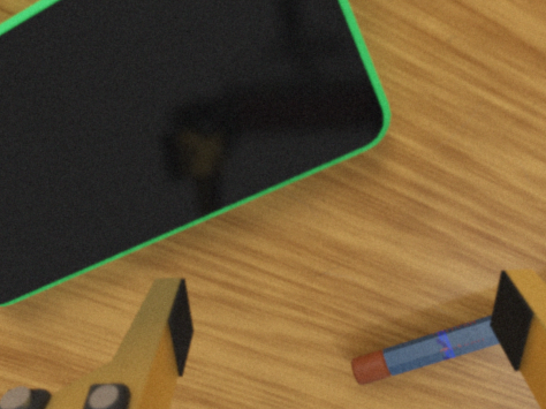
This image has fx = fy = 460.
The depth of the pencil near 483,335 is 15.6 centimeters.
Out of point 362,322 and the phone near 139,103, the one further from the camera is point 362,322.
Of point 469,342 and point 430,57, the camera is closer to point 430,57.
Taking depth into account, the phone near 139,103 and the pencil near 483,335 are 13.2 centimeters apart.
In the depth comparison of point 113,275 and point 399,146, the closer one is point 399,146.
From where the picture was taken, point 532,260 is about 15.0 centimeters away.
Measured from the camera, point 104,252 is 14.0 centimeters away.
